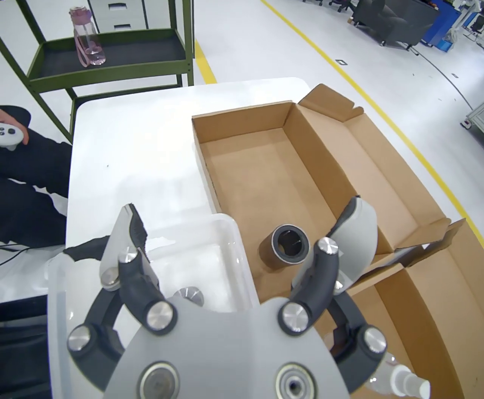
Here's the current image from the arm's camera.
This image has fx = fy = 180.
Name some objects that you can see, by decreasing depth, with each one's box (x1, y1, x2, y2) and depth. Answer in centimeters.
- white drawer cabinet: [88, 0, 148, 33]; 125.5 cm
- pink water bottle: [69, 7, 106, 67]; 73.5 cm
- green metal cart: [0, 0, 194, 143]; 72.2 cm
- brown cardboard box: [192, 85, 450, 302]; 35.9 cm
- clear plastic bin: [48, 214, 259, 399]; 27.9 cm
- black cylinder: [258, 224, 309, 269]; 25.8 cm

